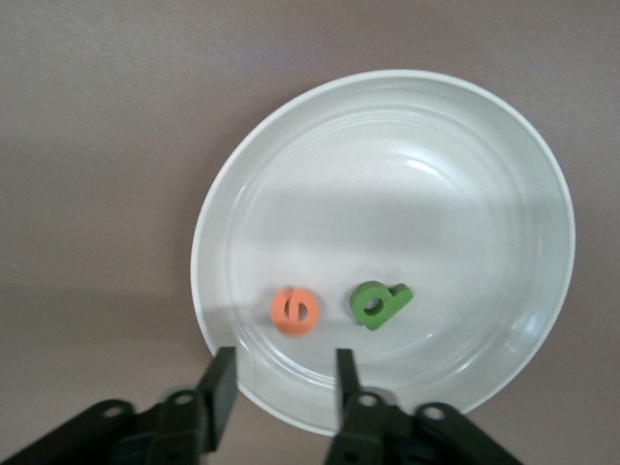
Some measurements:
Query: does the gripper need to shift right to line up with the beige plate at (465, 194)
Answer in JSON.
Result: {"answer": true}
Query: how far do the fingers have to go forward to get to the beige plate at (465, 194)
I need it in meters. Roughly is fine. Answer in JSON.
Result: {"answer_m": 0.05}
